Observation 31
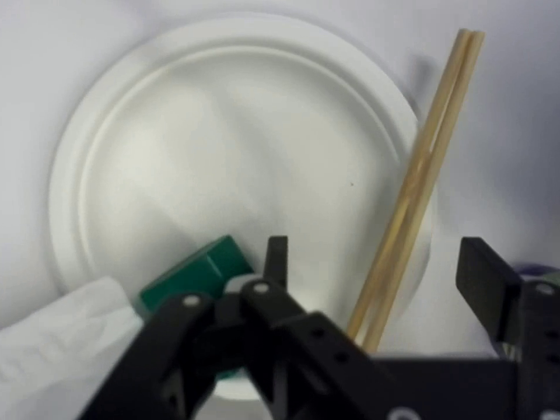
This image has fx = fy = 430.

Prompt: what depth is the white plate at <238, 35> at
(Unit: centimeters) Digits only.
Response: 18.3

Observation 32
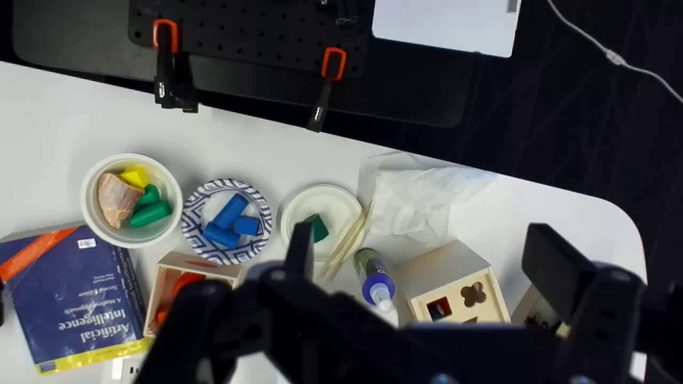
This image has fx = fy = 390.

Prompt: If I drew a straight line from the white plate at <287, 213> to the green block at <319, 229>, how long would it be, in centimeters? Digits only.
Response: 6.4

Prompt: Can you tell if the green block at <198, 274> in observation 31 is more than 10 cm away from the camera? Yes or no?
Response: yes

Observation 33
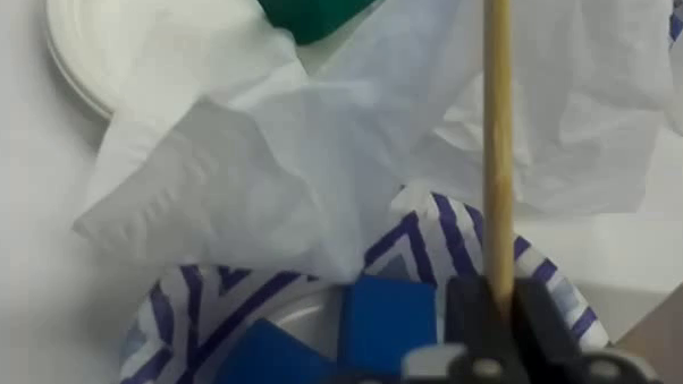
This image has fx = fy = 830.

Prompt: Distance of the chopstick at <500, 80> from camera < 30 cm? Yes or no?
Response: yes

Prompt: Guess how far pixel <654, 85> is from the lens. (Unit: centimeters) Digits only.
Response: 19.9

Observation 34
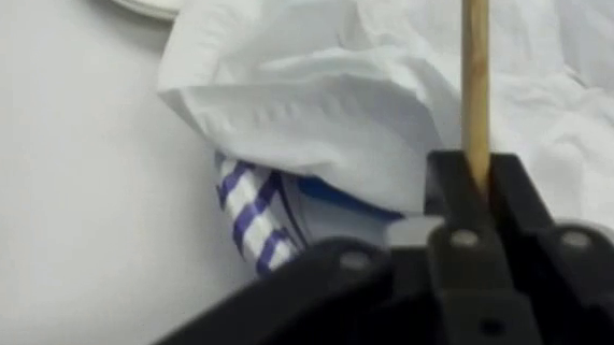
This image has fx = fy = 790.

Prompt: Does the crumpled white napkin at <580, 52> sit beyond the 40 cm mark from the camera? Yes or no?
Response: no

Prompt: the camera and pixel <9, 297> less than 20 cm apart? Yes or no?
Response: no

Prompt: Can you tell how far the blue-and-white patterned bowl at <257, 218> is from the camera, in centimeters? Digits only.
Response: 23.5

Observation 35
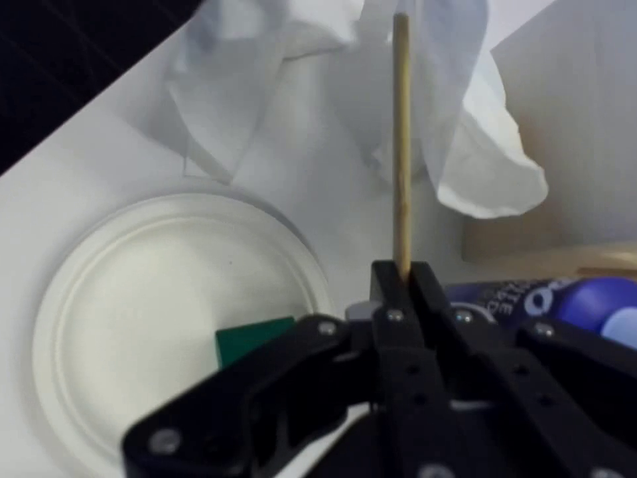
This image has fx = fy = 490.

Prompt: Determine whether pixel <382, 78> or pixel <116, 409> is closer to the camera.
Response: pixel <116, 409>

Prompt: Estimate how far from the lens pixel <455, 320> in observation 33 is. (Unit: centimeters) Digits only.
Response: 15.4

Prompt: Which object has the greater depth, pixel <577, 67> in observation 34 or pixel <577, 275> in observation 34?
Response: pixel <577, 67> in observation 34

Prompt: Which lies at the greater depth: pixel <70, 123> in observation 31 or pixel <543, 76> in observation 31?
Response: pixel <543, 76> in observation 31

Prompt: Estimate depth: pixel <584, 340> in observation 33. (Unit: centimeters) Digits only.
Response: 26.2

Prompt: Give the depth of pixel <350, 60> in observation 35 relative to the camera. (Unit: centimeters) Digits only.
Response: 32.2

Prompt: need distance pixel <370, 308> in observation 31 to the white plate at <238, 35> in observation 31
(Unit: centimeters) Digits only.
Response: 13.7

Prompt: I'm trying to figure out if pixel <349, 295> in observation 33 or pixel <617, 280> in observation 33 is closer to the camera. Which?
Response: pixel <349, 295> in observation 33

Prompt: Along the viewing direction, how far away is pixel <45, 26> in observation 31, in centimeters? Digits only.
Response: 17.5

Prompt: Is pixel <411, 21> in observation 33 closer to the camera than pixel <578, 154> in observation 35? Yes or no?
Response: yes

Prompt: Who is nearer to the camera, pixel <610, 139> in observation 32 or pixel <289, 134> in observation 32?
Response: pixel <289, 134> in observation 32

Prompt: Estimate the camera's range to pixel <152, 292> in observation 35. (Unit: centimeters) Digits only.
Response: 26.1

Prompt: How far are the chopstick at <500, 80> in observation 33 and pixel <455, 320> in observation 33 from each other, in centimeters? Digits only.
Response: 4.9

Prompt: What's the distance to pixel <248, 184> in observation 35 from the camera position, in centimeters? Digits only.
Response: 28.9

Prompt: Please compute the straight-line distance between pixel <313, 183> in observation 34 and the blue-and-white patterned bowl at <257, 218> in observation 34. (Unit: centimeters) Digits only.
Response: 4.0

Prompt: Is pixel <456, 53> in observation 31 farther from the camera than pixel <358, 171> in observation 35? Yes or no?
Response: no

